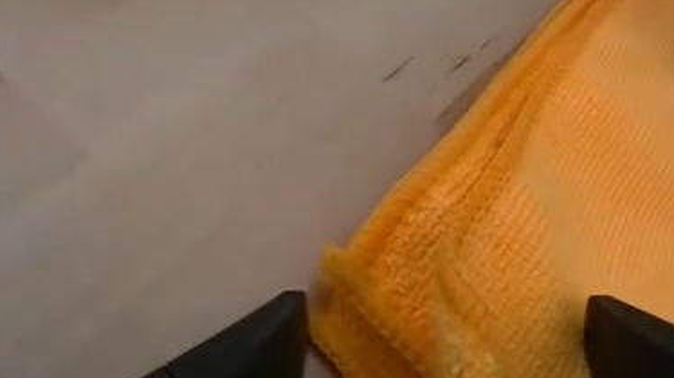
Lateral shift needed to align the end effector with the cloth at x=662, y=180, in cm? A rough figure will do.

Something like 6 cm to the right.

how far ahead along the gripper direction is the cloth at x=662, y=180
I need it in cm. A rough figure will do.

The cloth at x=662, y=180: 5 cm.

